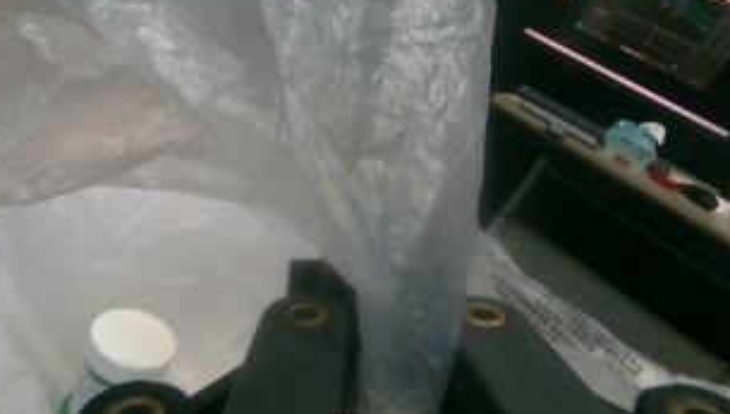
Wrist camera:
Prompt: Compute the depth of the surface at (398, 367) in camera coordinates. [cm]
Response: Looks like 7.6 cm.

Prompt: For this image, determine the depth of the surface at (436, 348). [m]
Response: Somewhere near 0.074 m.

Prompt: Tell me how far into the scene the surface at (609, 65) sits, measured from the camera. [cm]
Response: It's about 149.2 cm away.

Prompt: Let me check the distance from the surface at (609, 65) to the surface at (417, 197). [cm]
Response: Looks like 161.0 cm.

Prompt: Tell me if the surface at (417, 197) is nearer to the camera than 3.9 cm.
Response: no

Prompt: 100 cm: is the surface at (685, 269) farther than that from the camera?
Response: yes

